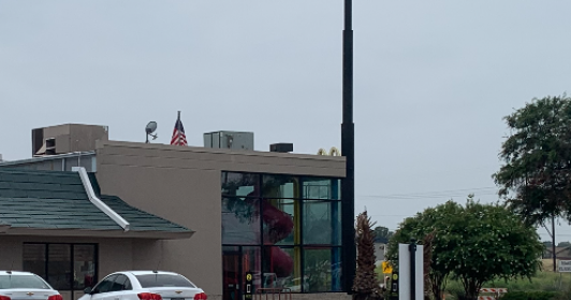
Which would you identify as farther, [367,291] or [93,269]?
[367,291]

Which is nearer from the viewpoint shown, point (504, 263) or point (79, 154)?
point (79, 154)

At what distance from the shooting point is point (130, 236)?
37298mm

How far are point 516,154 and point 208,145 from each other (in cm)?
1608

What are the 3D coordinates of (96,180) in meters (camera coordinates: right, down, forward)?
(-6.06, 0.97, 39.41)

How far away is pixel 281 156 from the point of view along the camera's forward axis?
43.2 m

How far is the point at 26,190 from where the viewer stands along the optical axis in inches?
1455

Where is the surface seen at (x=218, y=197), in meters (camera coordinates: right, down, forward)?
(-2.22, 1.56, 41.07)

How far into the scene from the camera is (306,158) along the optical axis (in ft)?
144

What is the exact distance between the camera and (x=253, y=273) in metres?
42.1

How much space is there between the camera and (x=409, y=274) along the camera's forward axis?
13598mm

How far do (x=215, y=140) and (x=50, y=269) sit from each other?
9.38 m

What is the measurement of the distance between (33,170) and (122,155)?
3043 mm

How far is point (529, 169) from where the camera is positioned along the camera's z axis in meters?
52.5

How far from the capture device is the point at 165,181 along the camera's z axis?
40035 millimetres

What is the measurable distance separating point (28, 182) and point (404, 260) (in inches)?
995

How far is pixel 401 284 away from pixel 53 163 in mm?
28617

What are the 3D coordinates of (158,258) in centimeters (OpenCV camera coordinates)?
(-400, 342, 3891)

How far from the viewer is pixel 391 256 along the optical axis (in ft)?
190

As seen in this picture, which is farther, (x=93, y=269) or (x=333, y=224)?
(x=333, y=224)

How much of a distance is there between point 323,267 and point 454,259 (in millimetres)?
6691
